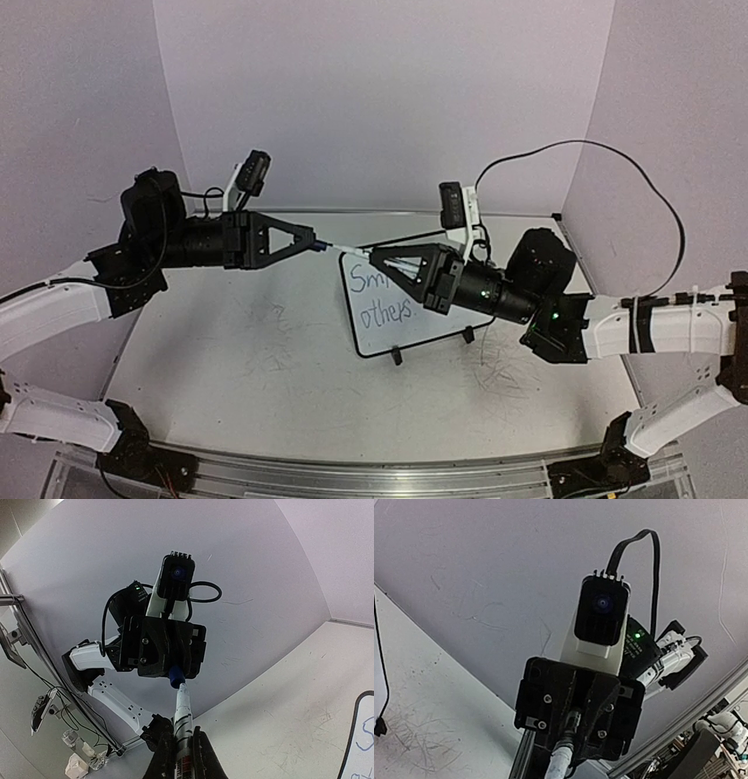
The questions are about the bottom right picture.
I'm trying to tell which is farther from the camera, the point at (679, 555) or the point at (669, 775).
point at (669, 775)
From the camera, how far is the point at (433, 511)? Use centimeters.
69.6
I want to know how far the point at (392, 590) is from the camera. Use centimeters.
75.5
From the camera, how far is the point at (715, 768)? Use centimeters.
242.0
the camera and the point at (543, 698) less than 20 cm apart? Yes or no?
no
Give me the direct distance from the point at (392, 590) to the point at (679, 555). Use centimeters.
75.9
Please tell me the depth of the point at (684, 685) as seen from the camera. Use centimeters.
75.8
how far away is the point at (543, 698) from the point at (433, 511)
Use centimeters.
67.2
